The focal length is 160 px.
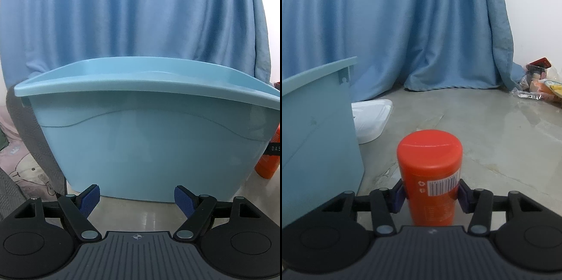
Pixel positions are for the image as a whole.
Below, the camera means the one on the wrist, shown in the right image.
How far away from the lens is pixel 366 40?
530 mm

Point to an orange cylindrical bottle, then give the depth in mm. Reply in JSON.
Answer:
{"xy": [430, 172], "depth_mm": 93}

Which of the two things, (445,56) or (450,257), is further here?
(445,56)

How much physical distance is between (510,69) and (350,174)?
62.5 centimetres

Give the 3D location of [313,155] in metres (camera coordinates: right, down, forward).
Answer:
(-0.093, 0.012, 0.113)

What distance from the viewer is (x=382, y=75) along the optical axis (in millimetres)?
544

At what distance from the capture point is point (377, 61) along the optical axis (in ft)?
1.808

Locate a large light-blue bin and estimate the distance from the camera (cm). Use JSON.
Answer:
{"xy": [305, 140], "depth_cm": 10.2}

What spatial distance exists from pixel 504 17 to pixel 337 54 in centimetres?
73.8

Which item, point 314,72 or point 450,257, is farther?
point 314,72

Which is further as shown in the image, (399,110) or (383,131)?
(399,110)

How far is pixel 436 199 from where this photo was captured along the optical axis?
4.07 inches

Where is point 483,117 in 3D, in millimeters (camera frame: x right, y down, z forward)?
(159, -60, 396)

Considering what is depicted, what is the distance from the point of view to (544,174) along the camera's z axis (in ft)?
0.686

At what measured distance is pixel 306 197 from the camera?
99mm

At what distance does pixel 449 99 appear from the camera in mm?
522

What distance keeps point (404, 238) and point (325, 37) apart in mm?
826

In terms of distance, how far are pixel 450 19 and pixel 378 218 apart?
0.661 meters

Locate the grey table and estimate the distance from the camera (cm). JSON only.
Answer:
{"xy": [509, 137], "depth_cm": 30.7}

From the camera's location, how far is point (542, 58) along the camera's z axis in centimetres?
54.8
